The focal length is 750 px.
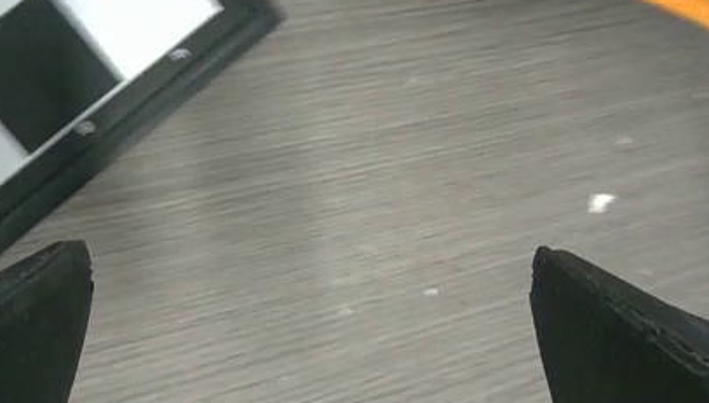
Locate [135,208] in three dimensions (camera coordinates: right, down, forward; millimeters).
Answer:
(-72, 2, 242)

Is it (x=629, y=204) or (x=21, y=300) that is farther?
(x=629, y=204)

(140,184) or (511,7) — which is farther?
(511,7)

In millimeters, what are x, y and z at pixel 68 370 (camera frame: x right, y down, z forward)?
(-52, 31, 135)

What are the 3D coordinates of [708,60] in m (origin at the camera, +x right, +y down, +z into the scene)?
(0.151, -0.061, 0.326)

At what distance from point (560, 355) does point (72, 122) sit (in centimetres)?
15.1

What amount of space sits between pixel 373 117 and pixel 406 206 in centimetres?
3.5

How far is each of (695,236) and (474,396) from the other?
0.402ft

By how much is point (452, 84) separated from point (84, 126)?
13.4cm

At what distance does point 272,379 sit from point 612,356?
173mm

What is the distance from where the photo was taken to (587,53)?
303mm

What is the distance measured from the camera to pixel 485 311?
11.59 inches

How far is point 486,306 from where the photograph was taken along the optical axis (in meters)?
0.294

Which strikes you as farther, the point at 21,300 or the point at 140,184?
the point at 140,184

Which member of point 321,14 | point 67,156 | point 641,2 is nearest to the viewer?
point 67,156

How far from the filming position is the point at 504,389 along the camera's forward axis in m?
0.300

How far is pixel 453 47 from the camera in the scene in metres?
0.281

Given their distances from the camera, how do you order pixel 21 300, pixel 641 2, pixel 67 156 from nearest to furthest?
pixel 21 300
pixel 67 156
pixel 641 2

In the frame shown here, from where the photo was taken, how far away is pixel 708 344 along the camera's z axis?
9.5 cm

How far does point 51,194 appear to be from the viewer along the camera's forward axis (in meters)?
0.214

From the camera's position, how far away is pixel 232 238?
0.255m

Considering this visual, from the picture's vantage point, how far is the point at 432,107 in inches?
10.99

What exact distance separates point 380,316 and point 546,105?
10.5 cm
